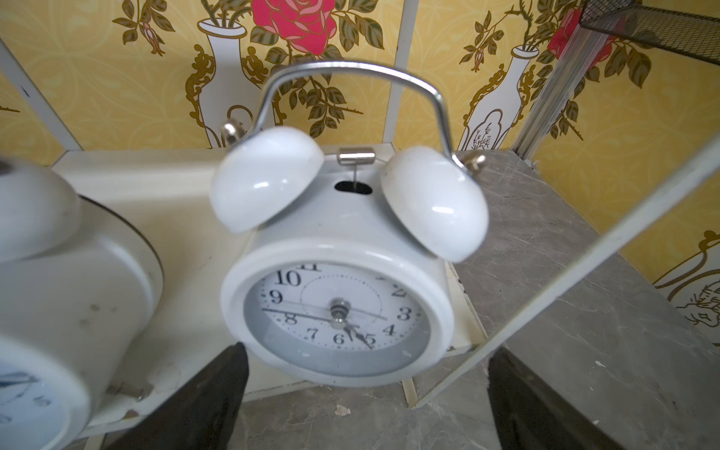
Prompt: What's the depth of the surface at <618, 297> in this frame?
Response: approximately 14.4 in

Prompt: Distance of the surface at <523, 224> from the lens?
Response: approximately 17.7 in

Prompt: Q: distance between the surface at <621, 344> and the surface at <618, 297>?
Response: approximately 3.0 in

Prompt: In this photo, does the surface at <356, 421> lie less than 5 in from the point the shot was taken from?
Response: no

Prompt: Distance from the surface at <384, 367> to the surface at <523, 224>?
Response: approximately 17.6 in

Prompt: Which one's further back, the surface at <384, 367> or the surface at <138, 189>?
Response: the surface at <138, 189>

